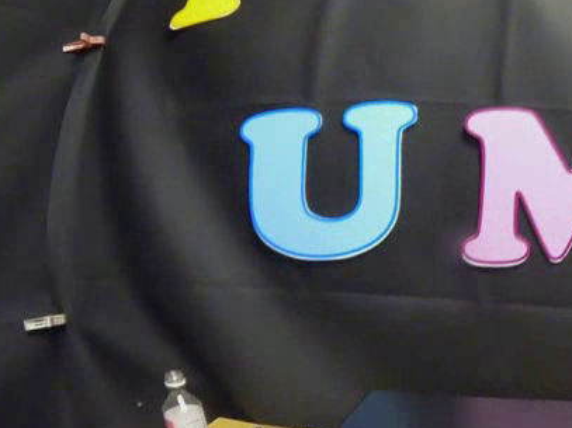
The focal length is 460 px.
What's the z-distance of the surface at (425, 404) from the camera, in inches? Roughly 15.5 in
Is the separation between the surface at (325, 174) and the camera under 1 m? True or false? True
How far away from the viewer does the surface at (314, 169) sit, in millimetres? Roughly 825 mm
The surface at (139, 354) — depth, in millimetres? Roughly 923 mm
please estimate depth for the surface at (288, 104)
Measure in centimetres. Roughly 85.4 cm
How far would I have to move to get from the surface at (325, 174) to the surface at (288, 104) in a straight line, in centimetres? Roughly 17.7 cm
